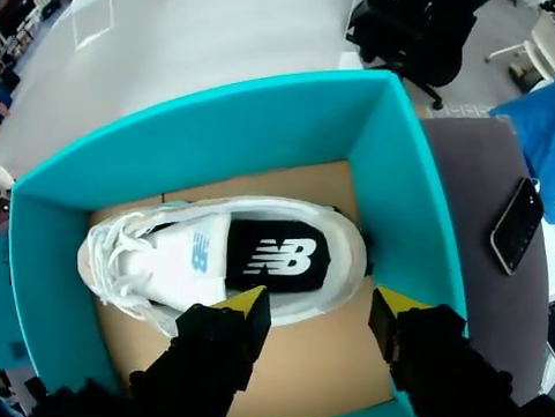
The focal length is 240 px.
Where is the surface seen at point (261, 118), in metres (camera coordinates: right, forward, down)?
(-0.012, 0.154, -0.059)

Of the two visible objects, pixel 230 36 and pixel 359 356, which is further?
pixel 230 36

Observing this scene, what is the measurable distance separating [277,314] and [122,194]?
21.3 centimetres

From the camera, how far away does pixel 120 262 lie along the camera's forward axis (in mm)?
164

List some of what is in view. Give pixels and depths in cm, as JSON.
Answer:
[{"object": "dark phone", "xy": [516, 223], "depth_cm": 20.8}]

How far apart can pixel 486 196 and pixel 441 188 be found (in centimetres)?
22.8

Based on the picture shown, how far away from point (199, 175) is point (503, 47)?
2799 mm

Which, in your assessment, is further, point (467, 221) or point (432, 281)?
point (467, 221)

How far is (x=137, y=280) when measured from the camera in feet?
0.505

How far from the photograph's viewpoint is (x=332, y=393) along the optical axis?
20.2 centimetres

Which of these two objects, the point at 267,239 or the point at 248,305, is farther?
the point at 267,239

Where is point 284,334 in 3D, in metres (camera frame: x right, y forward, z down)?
(0.003, 0.221, 0.126)

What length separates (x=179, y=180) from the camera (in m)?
0.233

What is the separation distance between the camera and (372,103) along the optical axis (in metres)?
0.147

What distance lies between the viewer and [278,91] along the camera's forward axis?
0.425 feet

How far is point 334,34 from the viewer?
776 millimetres

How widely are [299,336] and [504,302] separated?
28.0cm

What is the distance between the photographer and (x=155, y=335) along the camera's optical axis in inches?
9.06
